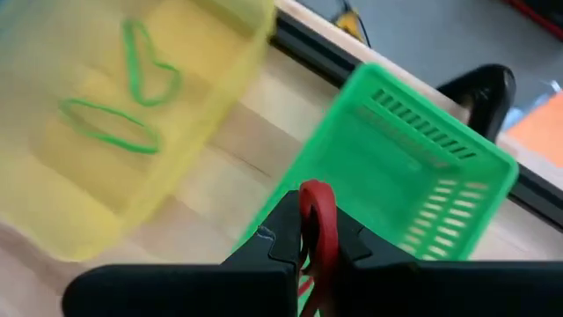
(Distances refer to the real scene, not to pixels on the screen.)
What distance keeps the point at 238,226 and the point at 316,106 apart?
0.360ft

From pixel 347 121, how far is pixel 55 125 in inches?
8.73

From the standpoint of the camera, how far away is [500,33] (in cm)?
112.1

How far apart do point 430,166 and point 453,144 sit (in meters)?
0.039

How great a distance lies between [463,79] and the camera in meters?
0.226

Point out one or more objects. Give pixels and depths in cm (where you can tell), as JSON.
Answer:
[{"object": "green basket", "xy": [405, 167], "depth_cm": 21.8}, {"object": "red rubber band", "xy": [314, 216]}, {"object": "strand", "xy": [304, 283]}]

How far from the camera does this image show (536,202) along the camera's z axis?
0.211 metres

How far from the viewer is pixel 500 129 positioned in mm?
188

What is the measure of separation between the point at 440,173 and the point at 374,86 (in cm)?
8.9

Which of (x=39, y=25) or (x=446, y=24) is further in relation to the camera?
(x=446, y=24)

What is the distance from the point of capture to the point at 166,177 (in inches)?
8.43

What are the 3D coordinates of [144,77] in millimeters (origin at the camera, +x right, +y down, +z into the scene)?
(-104, -60, 219)

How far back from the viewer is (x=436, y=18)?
44.09 inches

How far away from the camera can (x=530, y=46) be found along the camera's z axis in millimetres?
1119

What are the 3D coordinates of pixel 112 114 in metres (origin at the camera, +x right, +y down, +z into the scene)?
(-0.128, -0.031, 0.217)

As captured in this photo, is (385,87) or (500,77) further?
(500,77)

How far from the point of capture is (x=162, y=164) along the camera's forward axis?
8.46 inches
